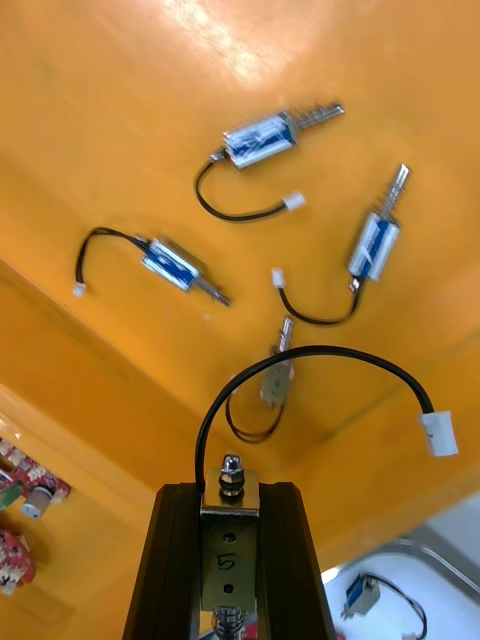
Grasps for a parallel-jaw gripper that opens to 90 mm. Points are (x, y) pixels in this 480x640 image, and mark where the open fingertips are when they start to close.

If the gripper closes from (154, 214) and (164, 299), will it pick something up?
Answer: Yes

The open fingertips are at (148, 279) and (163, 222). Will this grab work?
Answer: Yes

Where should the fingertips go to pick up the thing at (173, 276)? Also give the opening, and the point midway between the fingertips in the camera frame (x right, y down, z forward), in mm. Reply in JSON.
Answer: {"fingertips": [[155, 287], [189, 229]], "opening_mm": 39, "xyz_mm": [-32, -27, 210]}

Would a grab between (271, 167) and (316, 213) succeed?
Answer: Yes

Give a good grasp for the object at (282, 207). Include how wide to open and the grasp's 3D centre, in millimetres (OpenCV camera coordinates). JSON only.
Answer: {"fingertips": [[261, 153], [266, 256]], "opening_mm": 49, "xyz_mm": [16, -50, 191]}

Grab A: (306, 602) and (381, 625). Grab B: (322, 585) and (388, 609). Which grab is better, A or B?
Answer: B

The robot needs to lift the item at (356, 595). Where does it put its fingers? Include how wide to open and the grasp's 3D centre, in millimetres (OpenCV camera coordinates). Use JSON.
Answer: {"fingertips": [[325, 577], [401, 603]], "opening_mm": 64, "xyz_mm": [104, 218, 302]}

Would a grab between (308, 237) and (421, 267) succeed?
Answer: Yes

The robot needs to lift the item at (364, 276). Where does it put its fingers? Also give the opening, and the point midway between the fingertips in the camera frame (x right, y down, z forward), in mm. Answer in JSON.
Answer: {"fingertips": [[329, 241], [400, 262]], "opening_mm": 37, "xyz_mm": [67, -29, 196]}

